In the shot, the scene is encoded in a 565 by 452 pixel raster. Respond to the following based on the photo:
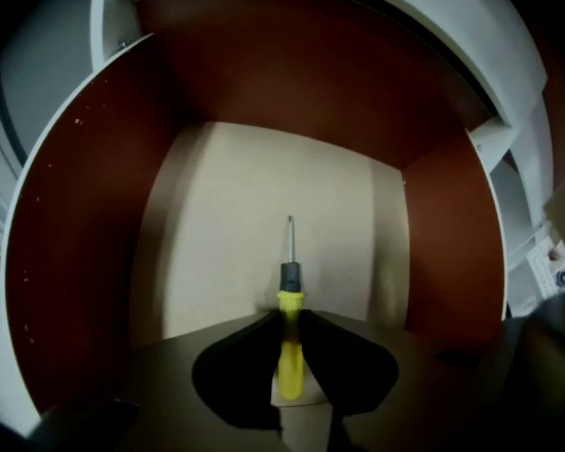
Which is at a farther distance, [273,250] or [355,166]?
[355,166]

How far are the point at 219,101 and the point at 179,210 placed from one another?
0.332 feet

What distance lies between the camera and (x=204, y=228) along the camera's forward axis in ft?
0.374

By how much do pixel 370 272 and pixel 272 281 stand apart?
88 millimetres

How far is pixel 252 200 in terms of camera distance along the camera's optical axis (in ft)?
0.413

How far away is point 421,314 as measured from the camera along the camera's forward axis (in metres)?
0.107

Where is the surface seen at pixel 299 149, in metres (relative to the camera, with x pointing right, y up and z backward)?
(0.016, 0.075, -0.144)

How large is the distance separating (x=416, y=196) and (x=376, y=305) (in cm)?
12.6

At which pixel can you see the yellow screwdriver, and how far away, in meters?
(289,361), 0.099 meters

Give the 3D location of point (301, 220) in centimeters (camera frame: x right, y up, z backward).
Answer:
(1.6, 0.5, -12.8)

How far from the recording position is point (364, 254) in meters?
0.128

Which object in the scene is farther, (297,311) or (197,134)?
(197,134)

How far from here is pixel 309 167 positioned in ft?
0.463

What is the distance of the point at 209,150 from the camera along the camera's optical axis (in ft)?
0.418

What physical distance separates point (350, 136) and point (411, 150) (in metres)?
0.072

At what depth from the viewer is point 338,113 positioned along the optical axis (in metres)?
0.116

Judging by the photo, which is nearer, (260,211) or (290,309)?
(290,309)

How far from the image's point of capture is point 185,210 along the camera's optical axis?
11.4 cm
